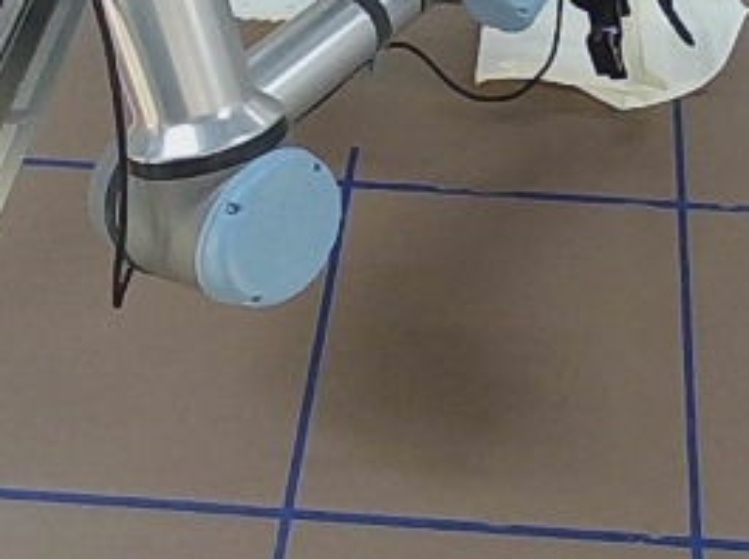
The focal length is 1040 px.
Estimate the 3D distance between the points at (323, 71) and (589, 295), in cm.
40.2
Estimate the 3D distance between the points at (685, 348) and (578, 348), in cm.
11.6
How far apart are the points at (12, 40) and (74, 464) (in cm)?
159.1
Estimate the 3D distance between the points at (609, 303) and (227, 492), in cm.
44.8
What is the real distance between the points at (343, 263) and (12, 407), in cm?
37.5
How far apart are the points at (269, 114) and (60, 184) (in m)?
0.633
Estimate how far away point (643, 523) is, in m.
1.016
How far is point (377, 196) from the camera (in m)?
1.238
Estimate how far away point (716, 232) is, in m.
1.214
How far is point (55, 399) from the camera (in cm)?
108.8
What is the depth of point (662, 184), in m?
1.256
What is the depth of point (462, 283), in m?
1.171
